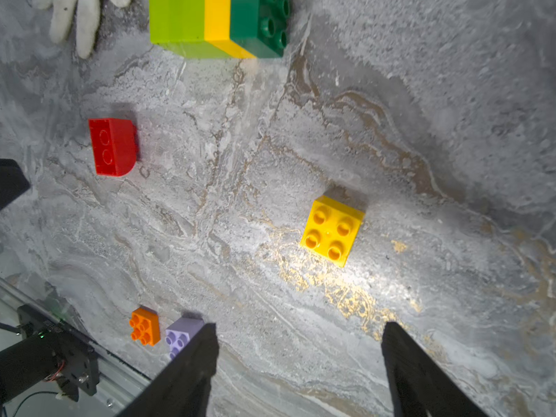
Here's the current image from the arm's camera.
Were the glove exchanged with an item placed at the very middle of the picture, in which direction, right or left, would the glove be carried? Right.
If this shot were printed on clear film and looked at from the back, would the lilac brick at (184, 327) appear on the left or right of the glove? Left.
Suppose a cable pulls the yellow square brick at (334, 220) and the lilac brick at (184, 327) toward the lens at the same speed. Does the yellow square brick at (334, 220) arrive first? Yes.
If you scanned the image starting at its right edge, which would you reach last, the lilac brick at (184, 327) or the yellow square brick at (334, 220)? The lilac brick.
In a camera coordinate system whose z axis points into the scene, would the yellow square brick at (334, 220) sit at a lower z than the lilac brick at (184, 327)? Yes.
